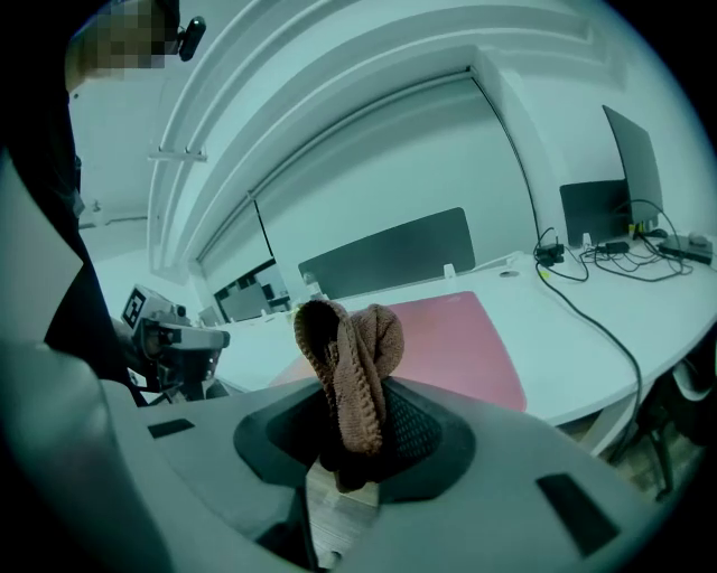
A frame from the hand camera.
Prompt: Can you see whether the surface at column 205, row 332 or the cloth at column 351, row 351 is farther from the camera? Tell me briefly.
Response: The surface at column 205, row 332 sits farther back.

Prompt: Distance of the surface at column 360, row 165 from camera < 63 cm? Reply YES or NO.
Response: NO.

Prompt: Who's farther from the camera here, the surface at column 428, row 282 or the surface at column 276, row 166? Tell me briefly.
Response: the surface at column 276, row 166

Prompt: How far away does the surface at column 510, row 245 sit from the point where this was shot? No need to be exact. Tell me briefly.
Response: Looks like 68 cm.

